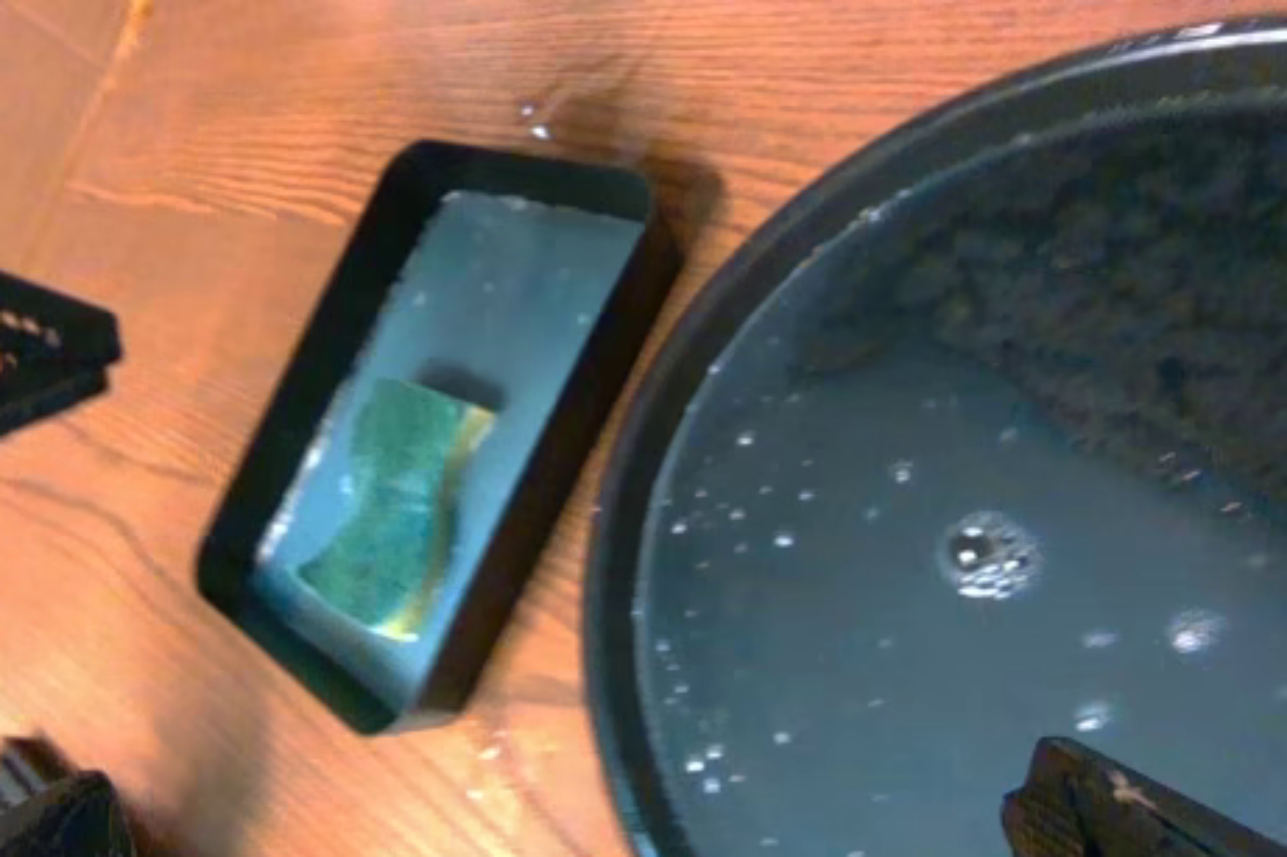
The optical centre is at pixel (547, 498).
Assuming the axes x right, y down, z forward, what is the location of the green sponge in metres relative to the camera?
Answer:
(-0.071, 0.002, 0.424)
